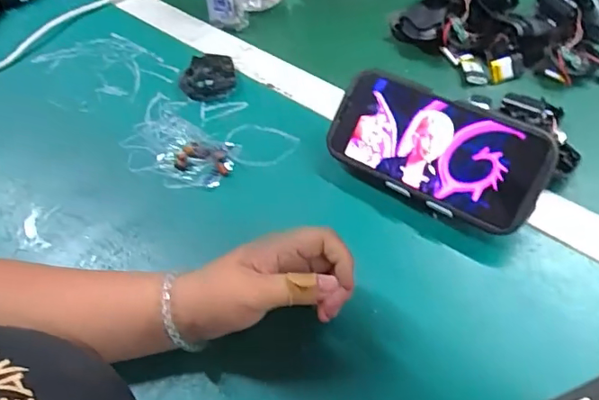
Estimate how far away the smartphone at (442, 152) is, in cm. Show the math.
Edge pixels: (334, 116), (542, 190)
Actual size across the view ≈ 17.9 cm
Apparent size = √((542 − 334)² + (190 − 116)²) = 221 px
Focal length ≈ 520 px
Distance from the camera = focal length × actual size / apparent size = 520 × 17.9 / 221 = 42.1 cm
